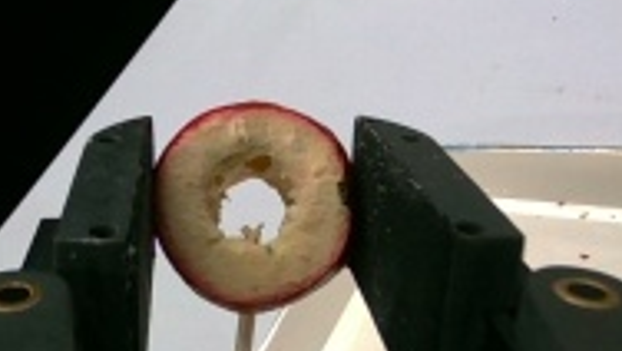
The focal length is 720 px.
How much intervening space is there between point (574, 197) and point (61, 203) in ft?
1.122

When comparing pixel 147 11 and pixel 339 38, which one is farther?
pixel 147 11

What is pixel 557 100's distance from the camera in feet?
0.865

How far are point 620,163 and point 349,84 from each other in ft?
0.522

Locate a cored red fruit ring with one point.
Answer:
[299, 233]

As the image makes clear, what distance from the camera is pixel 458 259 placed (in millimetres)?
72

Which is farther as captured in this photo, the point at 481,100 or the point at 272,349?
the point at 481,100

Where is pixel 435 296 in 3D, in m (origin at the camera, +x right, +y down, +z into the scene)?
(0.012, 0.012, 0.075)

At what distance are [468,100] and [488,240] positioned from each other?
0.745 feet

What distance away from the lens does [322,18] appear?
1.348ft

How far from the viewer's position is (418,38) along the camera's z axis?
34.1 cm

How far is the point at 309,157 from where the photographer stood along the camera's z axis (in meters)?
0.084

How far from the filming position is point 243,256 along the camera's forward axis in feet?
0.269

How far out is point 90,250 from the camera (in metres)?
0.067

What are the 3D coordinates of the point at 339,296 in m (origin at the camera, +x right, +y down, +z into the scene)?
(0.008, 0.041, 0.255)

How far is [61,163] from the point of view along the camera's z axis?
51.4 centimetres

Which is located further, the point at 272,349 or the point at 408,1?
the point at 408,1

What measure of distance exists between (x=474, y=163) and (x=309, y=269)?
17.1 centimetres
